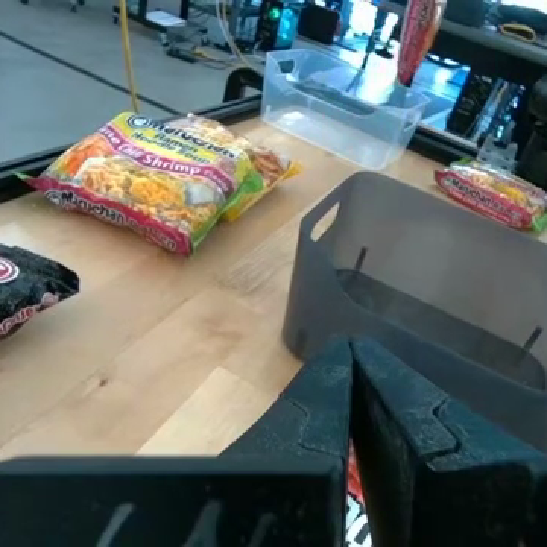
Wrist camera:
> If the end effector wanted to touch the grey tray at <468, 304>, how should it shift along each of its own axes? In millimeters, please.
right 116, then down 93, then forward 256
